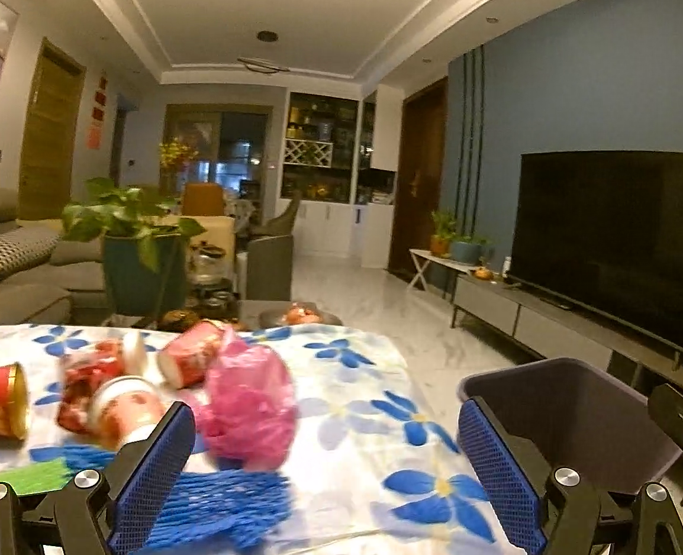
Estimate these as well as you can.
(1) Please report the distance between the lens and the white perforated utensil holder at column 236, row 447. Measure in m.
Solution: I'd need a view that shows the white perforated utensil holder, and this one doesn't.
(2) Find any table. Give the pixel, then the depth in m.
Solution: column 367, row 523, 0.20m
